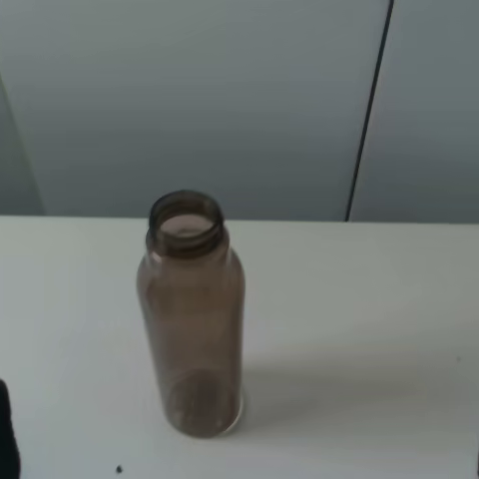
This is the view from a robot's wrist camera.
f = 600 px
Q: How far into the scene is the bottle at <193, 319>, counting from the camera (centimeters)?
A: 33.9 centimeters.
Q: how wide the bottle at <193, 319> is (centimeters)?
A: 5.9 centimeters.
